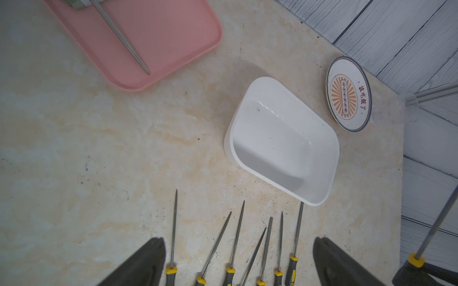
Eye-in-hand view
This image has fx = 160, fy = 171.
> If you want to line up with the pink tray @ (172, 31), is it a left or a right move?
left
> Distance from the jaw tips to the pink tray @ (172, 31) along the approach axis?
about 0.274 meters
